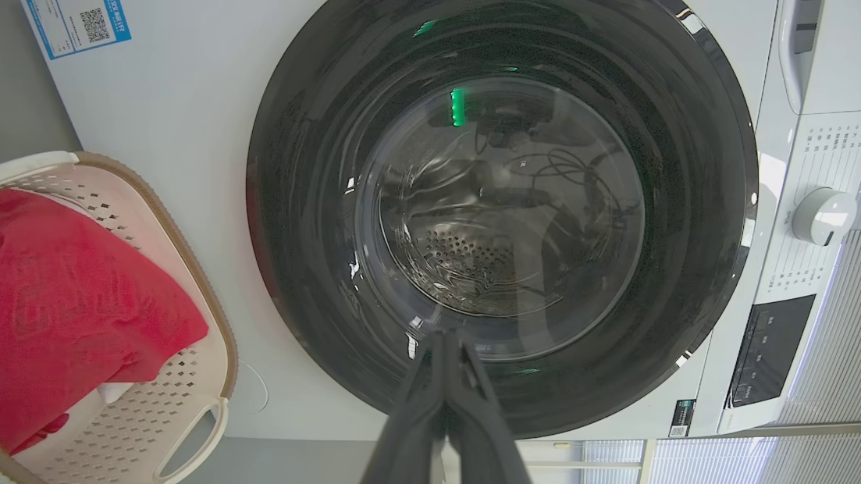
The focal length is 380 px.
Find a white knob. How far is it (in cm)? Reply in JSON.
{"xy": [826, 209], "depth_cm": 31.7}
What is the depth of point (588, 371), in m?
0.402
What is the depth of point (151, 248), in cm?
36.8
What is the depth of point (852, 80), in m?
0.289
